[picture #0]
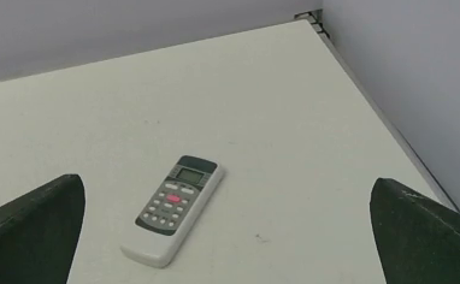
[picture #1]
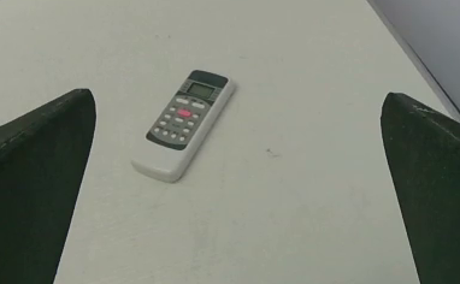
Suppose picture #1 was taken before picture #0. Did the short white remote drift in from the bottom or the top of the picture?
The top
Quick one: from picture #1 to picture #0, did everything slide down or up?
Down
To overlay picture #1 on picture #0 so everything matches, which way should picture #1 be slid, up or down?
Down
